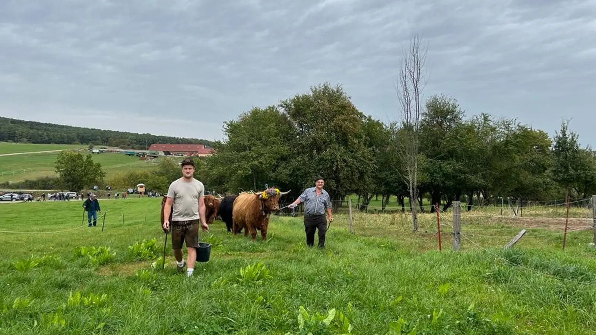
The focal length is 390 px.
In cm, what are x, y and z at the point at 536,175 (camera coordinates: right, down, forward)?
(2269, 76, 3684)

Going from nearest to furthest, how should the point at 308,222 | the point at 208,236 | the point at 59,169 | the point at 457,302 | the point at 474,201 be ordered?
the point at 457,302 < the point at 308,222 < the point at 208,236 < the point at 474,201 < the point at 59,169

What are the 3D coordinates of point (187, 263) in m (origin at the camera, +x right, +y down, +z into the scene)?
(-1.66, 1.45, 5.82)

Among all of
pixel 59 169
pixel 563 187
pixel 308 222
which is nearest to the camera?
pixel 308 222

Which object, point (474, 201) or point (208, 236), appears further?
point (474, 201)

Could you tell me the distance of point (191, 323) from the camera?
3604 millimetres

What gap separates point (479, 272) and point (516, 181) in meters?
34.9

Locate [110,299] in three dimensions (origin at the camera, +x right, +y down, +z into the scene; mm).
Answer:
(-2074, 1462, 4270)

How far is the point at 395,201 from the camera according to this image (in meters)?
66.1

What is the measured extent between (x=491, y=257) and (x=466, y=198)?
4631 cm

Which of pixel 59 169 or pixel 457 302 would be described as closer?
pixel 457 302

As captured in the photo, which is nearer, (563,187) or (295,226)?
(295,226)

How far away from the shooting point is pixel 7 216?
30.2 metres

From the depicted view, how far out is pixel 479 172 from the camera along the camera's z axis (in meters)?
34.1

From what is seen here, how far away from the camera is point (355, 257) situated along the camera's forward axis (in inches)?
296

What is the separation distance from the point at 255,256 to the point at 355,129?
25.3m

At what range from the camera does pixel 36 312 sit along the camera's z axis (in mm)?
3891

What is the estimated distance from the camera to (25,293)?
460cm

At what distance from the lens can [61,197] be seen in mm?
61406

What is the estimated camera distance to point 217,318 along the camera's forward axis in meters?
3.75

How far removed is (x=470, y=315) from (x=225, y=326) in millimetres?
2428

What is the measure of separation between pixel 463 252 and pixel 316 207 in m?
3.14

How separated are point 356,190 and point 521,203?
1447 centimetres
